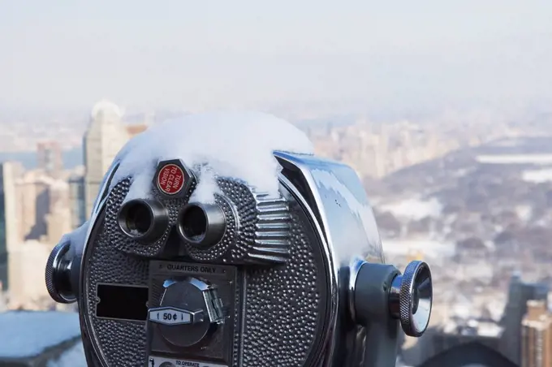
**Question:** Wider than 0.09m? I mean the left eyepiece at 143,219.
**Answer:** no

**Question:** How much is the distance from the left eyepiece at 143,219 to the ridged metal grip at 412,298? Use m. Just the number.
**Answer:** 0.3

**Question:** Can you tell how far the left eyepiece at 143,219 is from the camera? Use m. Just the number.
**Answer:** 1.3

